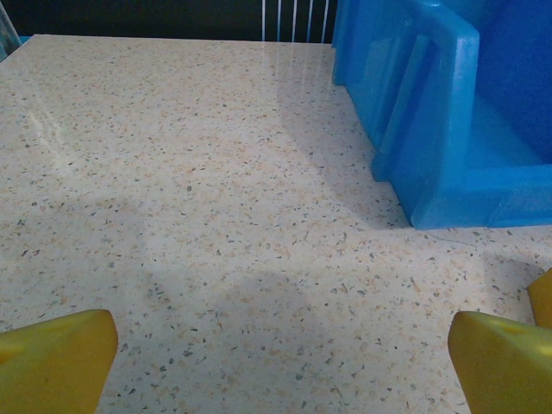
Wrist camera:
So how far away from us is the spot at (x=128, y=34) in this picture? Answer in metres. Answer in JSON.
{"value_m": 0.414}

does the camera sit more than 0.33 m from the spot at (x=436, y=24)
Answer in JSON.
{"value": false}

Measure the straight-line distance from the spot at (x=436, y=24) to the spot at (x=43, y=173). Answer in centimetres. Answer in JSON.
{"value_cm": 25.9}

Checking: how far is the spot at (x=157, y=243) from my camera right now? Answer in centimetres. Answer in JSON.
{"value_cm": 19.8}

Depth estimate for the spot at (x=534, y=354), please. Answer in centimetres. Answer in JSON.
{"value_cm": 6.6}

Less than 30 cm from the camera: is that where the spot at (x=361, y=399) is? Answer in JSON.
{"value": true}

